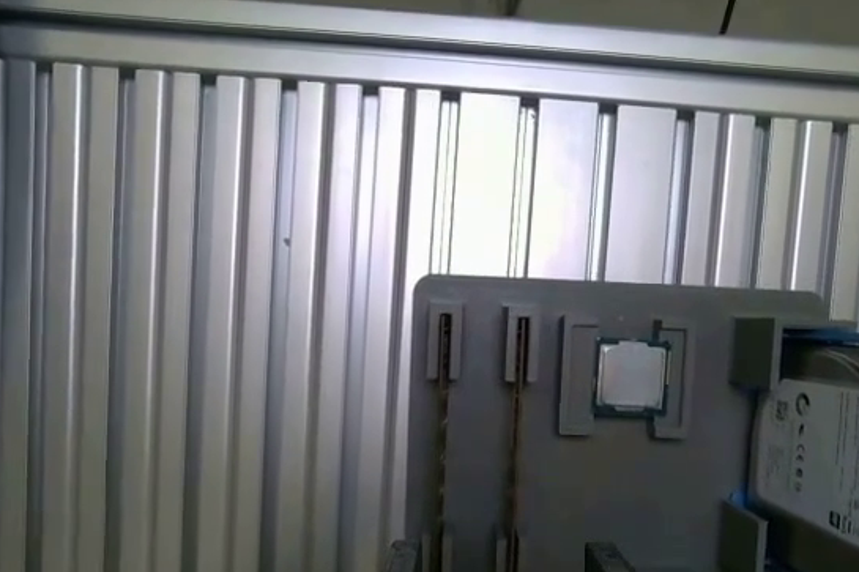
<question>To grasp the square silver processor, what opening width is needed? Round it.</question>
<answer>3 centimeters</answer>
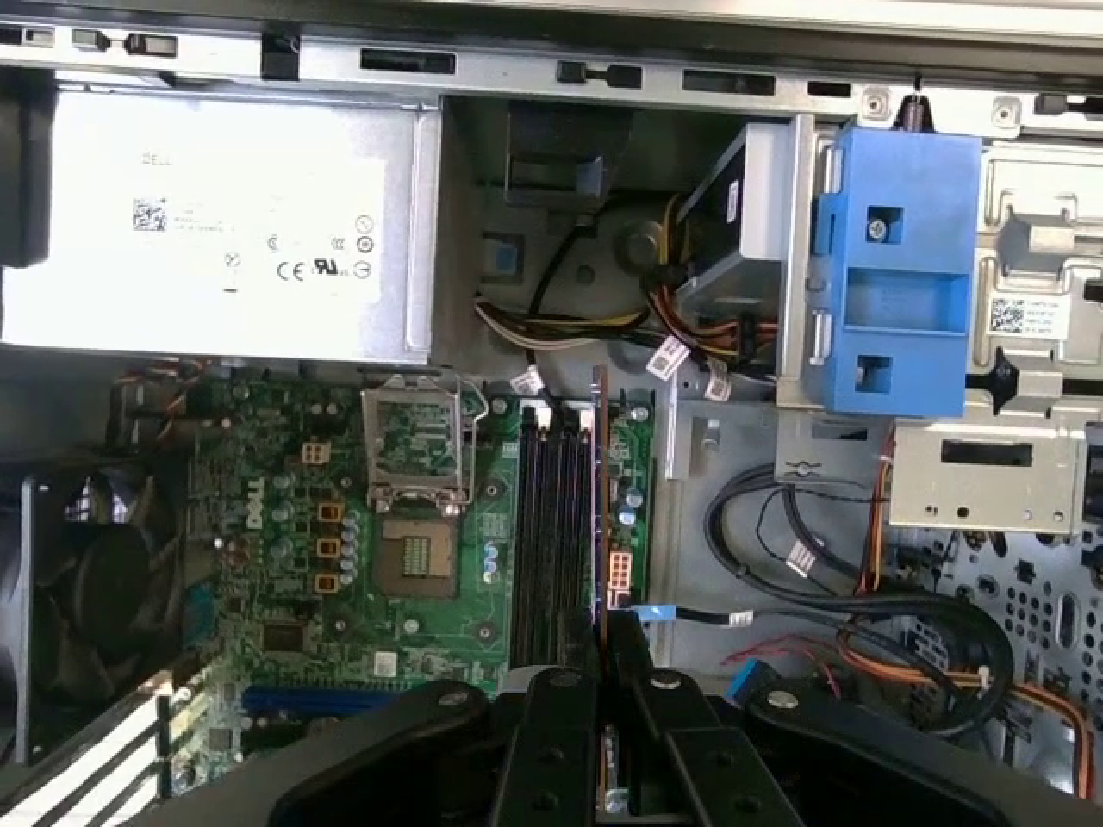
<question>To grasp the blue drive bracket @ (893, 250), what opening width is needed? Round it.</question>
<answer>4 centimeters</answer>
